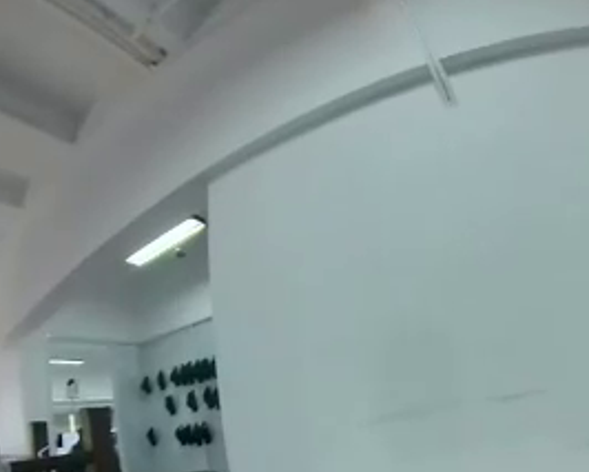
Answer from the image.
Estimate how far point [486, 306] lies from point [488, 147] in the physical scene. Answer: 0.503 m
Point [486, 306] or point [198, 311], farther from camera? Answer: point [198, 311]
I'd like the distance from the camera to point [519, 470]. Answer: 0.544 m
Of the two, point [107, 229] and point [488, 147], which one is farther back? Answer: point [107, 229]
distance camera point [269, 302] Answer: 1.194 m
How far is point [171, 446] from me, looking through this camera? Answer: 4.433 m
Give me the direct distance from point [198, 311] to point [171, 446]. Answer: 2.146 m
